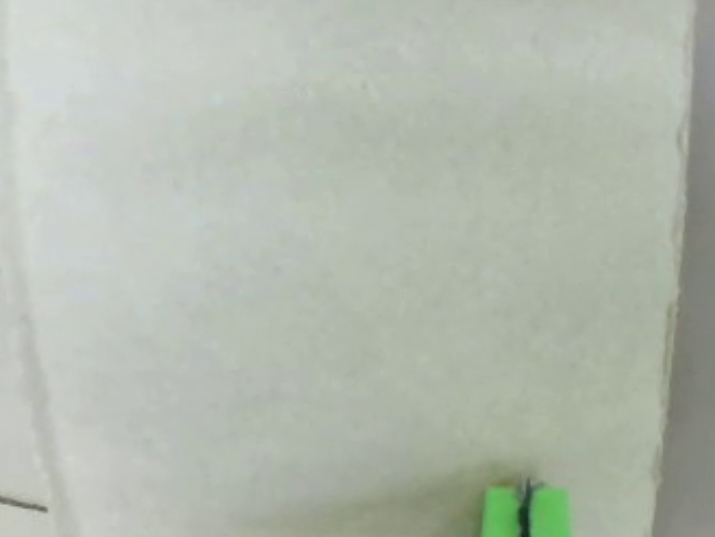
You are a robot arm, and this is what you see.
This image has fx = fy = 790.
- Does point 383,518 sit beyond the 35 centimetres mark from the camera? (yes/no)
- No
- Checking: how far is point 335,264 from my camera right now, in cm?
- 13.6 centimetres
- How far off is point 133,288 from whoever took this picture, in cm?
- 14.2 centimetres
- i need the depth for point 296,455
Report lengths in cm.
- 14.7 centimetres
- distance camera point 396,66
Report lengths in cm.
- 12.6 centimetres
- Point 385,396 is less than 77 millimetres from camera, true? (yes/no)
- No
